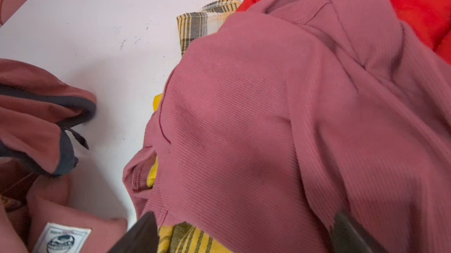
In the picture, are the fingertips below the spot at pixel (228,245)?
No

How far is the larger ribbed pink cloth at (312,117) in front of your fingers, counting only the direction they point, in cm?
3.8 cm

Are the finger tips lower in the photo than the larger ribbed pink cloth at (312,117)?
Yes

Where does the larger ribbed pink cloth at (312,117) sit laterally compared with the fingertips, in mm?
Right: 38 mm

